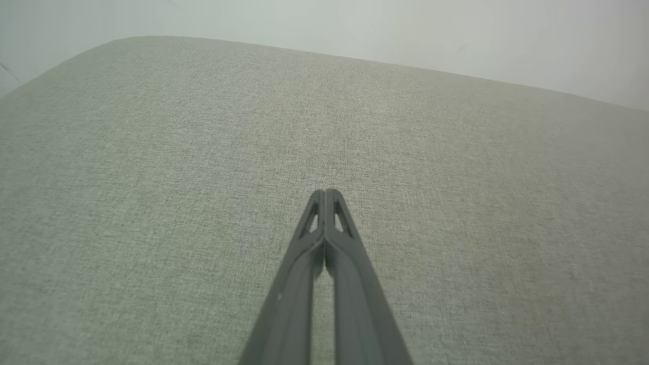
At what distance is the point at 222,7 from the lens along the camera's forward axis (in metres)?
0.50

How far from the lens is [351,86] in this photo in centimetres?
28.7

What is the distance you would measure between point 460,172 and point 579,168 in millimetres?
124

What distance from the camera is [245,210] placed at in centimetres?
16.0

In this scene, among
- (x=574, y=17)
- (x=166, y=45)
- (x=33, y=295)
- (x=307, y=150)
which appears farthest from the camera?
(x=574, y=17)

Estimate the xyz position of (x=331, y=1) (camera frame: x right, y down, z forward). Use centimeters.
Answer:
(1.3, -34.0, 49.6)

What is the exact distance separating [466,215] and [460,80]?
25.3cm

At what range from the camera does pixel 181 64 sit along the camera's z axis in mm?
289

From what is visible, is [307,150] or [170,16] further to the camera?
[170,16]

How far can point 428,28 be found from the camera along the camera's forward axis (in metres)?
0.52

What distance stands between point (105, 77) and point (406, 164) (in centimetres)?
30.4

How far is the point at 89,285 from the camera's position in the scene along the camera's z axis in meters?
0.12

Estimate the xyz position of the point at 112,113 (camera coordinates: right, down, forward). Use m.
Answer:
(-0.175, -0.058, 0.213)

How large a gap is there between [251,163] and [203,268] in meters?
0.08

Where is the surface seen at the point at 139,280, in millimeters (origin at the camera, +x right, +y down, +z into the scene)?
(-93, 49, 128)

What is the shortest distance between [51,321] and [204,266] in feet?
0.24

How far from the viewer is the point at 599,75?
0.55 metres

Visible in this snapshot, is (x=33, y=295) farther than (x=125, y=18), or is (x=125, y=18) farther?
(x=125, y=18)

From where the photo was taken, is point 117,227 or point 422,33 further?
point 422,33

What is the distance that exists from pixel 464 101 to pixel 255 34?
43.0cm

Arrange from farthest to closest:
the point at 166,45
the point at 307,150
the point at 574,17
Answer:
the point at 574,17
the point at 166,45
the point at 307,150

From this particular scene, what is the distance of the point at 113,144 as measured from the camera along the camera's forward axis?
185 mm

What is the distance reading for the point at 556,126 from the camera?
0.28 m
